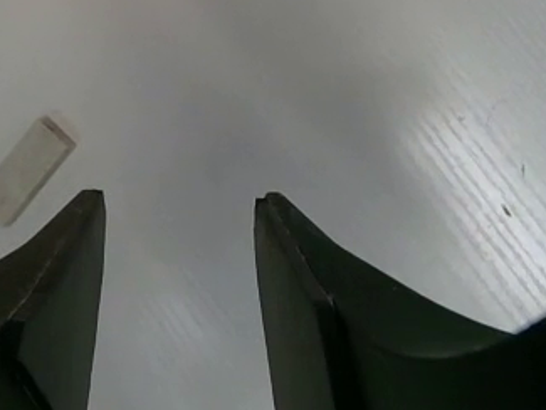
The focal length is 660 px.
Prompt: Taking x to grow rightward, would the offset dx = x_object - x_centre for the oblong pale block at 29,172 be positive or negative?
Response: Negative

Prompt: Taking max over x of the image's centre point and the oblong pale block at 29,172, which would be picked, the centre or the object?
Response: The centre

